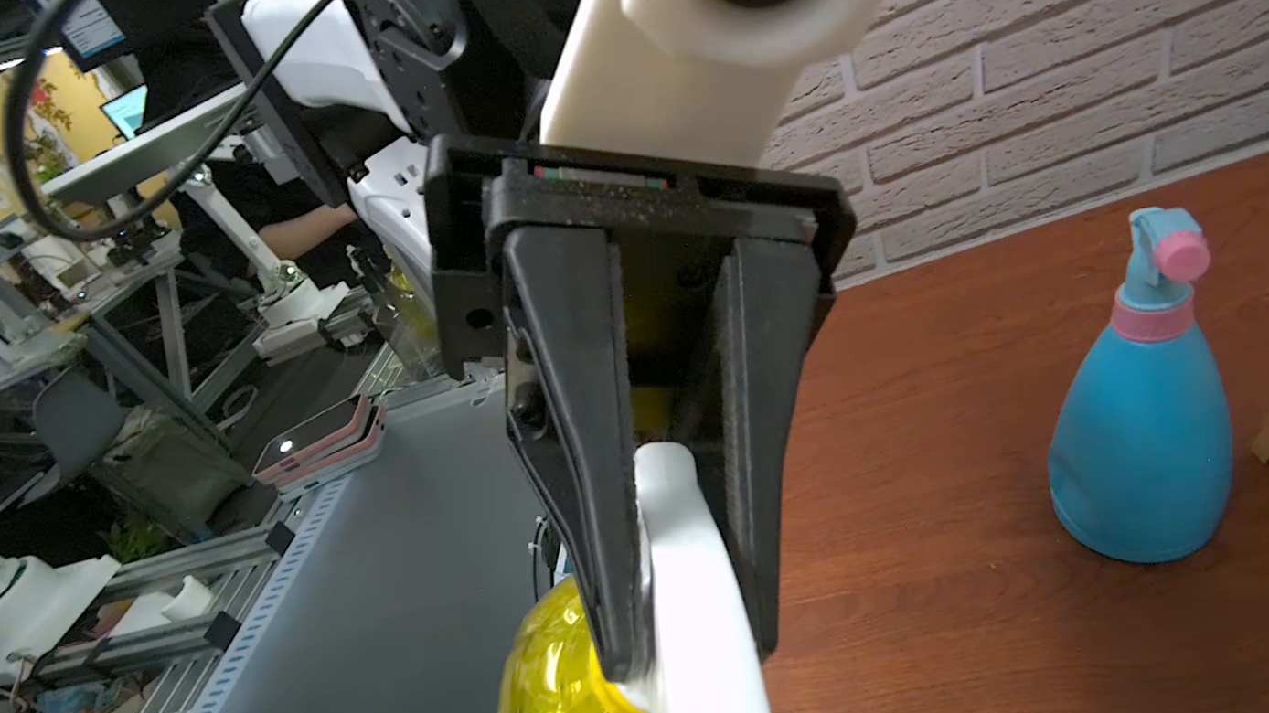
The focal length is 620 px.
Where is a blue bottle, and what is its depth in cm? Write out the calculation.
Pixel: (1144, 428)
Endpoints: (1140, 210), (1140, 562)
Size in the image = 562 − 210 = 352 px
Actual size ≈ 18.7 cm
Distance = focal length × actual size / size in the image = 620 × 18.7 / 352 = 32.9 cm
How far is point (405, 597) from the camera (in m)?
0.590
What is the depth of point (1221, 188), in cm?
54.4
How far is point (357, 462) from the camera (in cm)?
80.3
